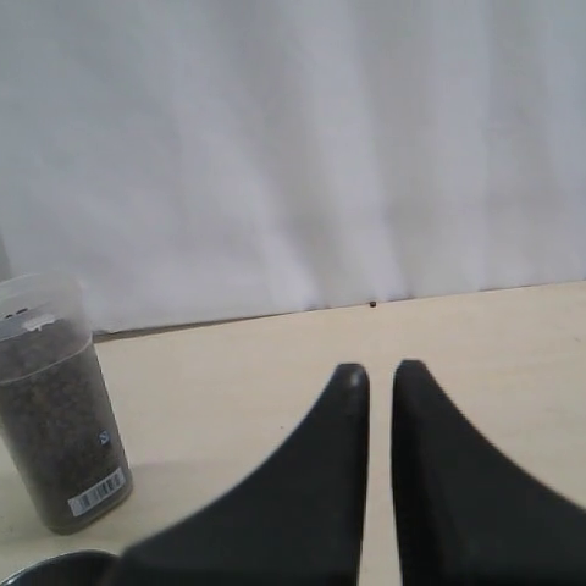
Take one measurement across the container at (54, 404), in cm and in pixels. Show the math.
Physical size ≈ 18.2 cm
Edges: (10, 279), (81, 528)
Apparent size = √((81 - 10)² + (528 - 279)²) = 259 px
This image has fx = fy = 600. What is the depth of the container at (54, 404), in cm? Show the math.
Distance = focal length × physical size / apparent size = 600 × 18.2 / 259 = 42.2 cm
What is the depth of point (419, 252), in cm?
71.5
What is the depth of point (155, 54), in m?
0.61
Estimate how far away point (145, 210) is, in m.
0.67
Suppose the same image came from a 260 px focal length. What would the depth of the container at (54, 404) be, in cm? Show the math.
Distance = focal length × physical size / apparent size = 260 × 18.2 / 259 = 18.3 cm
